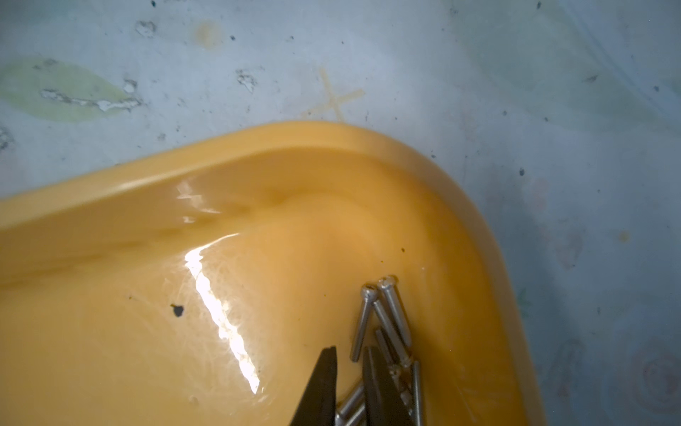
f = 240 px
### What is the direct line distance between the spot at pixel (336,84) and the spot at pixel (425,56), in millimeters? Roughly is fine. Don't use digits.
Forty-nine millimetres

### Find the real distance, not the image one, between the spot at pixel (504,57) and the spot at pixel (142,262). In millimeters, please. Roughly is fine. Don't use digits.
Two hundred seven millimetres

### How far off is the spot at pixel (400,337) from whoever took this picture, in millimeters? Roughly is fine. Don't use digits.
One hundred twenty-four millimetres

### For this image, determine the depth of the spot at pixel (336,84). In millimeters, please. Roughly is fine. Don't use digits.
One hundred twenty millimetres

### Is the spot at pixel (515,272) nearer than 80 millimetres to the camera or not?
No

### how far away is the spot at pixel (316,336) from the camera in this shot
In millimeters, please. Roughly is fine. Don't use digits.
One hundred twenty millimetres

